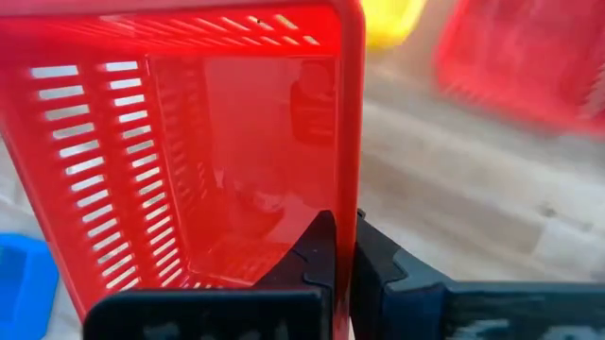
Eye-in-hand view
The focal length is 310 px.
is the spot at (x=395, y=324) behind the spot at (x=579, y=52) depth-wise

No.

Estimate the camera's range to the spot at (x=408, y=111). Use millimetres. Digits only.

363

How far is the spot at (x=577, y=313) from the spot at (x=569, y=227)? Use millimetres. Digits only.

398

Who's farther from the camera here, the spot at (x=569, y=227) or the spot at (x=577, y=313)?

spot at (x=569, y=227)

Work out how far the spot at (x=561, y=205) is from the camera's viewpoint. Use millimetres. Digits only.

337

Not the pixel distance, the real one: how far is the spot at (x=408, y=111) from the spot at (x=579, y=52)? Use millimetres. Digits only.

196

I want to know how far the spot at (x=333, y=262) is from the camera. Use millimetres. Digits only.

69

